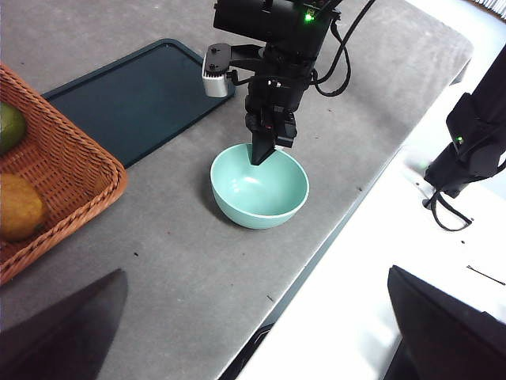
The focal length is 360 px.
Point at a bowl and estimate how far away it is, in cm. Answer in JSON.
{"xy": [259, 186], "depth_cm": 48.3}
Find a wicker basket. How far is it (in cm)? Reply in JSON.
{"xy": [72, 178], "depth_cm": 42.2}
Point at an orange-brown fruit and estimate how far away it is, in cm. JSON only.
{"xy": [18, 207], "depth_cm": 34.8}
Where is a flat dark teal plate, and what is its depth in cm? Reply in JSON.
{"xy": [141, 94], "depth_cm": 53.5}
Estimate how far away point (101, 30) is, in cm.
60.1
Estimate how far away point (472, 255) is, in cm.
50.0
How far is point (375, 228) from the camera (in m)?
0.491
